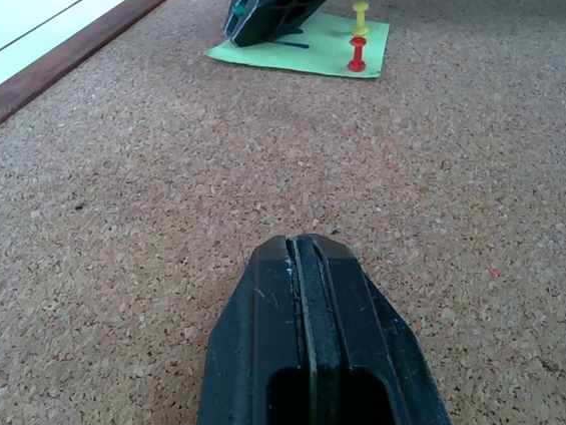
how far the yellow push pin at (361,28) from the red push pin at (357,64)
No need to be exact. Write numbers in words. three centimetres
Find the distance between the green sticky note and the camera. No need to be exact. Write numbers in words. eighteen centimetres
